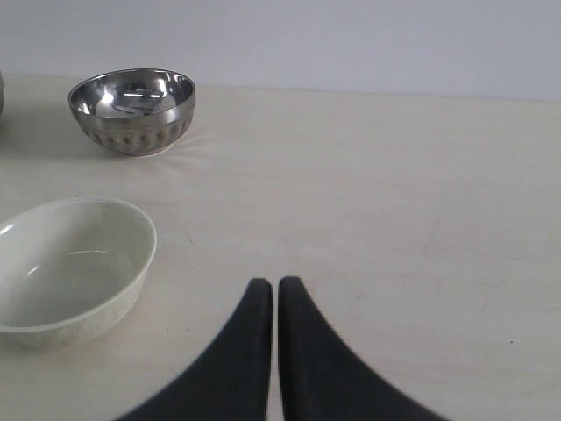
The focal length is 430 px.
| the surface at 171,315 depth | 12.8 inches |
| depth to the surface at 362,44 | 24.3 inches |
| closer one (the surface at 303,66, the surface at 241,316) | The surface at 241,316 |
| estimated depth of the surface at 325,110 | 24.3 inches |
